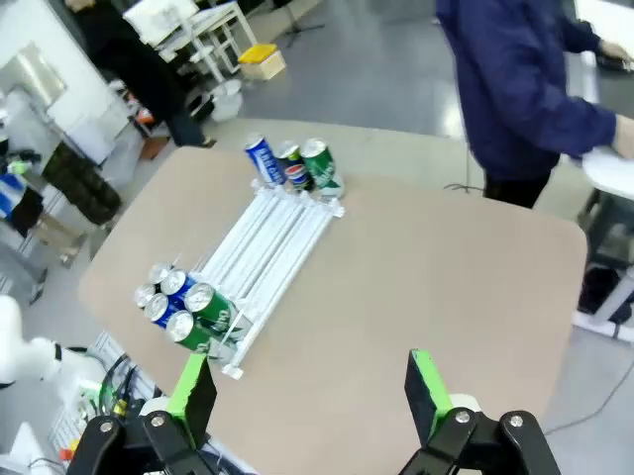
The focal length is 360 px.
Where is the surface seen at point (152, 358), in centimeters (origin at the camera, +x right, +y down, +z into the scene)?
(-35.3, 23.7, 68.6)

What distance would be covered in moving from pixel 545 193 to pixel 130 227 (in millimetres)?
1827

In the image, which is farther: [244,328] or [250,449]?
[244,328]

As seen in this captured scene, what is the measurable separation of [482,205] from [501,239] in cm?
8.0

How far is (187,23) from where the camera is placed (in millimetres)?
2294

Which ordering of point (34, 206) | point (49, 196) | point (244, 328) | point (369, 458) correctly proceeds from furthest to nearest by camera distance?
point (49, 196) → point (34, 206) → point (244, 328) → point (369, 458)

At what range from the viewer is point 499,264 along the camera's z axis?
53.5 cm

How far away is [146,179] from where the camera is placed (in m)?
2.982

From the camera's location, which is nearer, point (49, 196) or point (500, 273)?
point (500, 273)

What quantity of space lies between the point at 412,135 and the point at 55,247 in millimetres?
3384

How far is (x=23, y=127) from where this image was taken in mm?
2036

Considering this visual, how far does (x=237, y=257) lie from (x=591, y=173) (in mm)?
758

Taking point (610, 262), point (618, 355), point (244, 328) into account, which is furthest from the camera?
point (610, 262)

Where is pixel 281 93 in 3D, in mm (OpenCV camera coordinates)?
(-305, -1315, 2858)

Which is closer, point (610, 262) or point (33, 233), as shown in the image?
point (610, 262)

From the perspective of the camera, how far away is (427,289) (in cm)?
56.1

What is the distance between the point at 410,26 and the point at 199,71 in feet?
7.026

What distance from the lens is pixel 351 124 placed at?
2293 millimetres

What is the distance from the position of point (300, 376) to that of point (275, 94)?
110.18 inches

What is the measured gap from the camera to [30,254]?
3.642m

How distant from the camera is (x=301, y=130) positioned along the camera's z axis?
7.999 feet

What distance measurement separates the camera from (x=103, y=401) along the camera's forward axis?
82.0 centimetres

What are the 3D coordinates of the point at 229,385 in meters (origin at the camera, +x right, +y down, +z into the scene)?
(-0.156, 0.244, 0.590)
